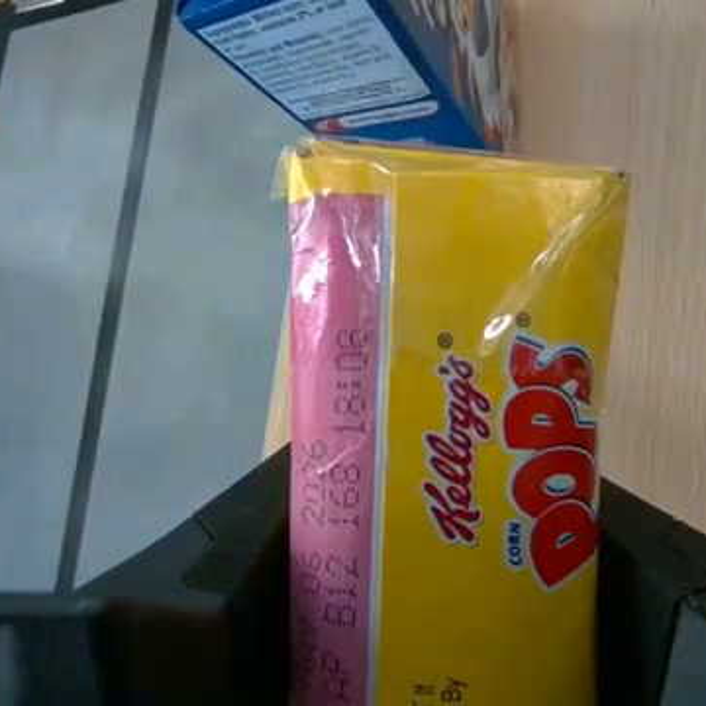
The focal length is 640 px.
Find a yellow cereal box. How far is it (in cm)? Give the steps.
Location: (457, 246)
Endpoints: (293, 423), (595, 423)
Apparent size = 595 − 293 = 302 px
Actual size ≈ 3.3 cm
Distance from the camera = focal length × actual size ÷ apparent size = 640 × 3.3 ÷ 302 = 7.0 cm
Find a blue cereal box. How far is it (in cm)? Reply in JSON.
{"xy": [387, 69], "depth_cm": 14.4}
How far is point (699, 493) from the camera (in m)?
0.178
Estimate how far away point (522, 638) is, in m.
0.067
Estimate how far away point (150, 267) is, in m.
1.753
